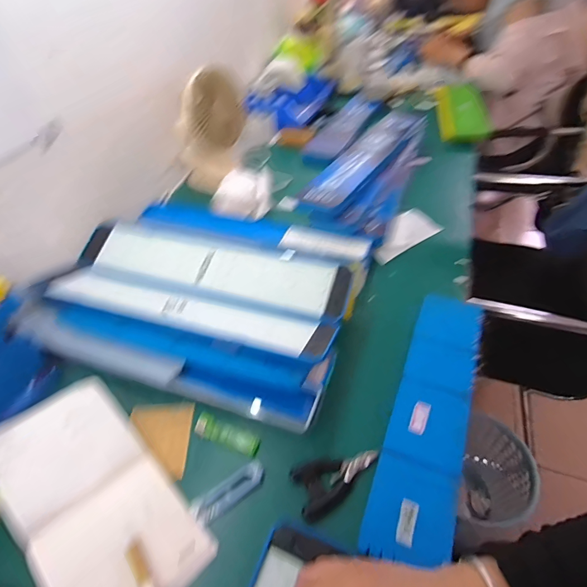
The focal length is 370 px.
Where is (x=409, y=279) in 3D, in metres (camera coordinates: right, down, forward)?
(0.193, -0.023, 0.616)

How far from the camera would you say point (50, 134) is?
50.7cm

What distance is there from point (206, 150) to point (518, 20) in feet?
3.803

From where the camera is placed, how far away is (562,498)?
3.259 ft

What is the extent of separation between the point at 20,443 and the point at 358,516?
0.356 m

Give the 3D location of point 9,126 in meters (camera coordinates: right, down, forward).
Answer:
(-0.371, -0.218, 0.484)

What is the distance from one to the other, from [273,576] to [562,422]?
1320 millimetres

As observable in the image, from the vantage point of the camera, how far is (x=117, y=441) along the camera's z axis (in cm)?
41.9

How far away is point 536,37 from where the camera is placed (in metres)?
1.215

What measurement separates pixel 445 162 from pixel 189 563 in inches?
35.94

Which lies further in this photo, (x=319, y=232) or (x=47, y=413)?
(x=319, y=232)

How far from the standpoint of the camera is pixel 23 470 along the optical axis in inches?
14.69

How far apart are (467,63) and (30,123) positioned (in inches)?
56.52

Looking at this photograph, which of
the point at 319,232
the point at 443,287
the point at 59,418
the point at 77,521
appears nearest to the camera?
the point at 77,521

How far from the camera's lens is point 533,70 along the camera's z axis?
128.9 centimetres

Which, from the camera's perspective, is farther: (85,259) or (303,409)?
(85,259)

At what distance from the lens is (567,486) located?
104.3cm

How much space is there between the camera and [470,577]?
0.992ft

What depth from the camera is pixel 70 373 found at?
0.488m

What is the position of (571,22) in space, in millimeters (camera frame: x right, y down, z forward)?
(1025, -1001, 1369)

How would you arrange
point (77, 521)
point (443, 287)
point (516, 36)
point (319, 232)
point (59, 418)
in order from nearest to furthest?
point (77, 521), point (59, 418), point (443, 287), point (319, 232), point (516, 36)

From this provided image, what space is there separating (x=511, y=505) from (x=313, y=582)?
1003 millimetres

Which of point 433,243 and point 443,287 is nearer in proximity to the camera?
point 443,287
